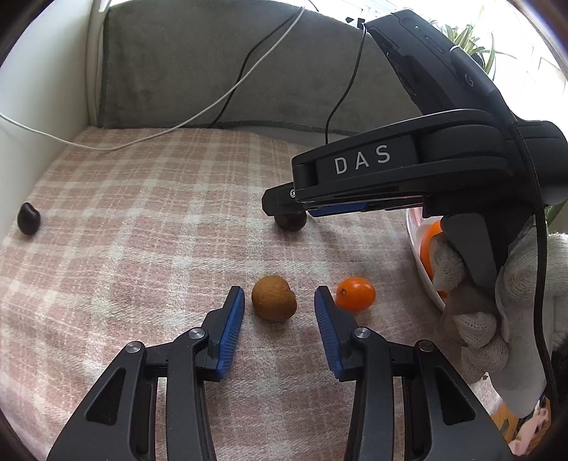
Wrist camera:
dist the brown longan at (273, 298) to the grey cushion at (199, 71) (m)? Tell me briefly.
Between the brown longan at (273, 298) and the grey cushion at (199, 71), the distance is 0.272 meters.
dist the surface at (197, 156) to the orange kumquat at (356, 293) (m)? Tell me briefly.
Between the surface at (197, 156) and the orange kumquat at (356, 293), the distance is 0.196 meters.
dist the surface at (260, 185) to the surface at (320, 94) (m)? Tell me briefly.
Between the surface at (260, 185) and the surface at (320, 94), the distance is 0.172 meters.
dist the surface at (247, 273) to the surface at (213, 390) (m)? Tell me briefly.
Between the surface at (247, 273) and the surface at (213, 390), the distance is 0.076 meters.
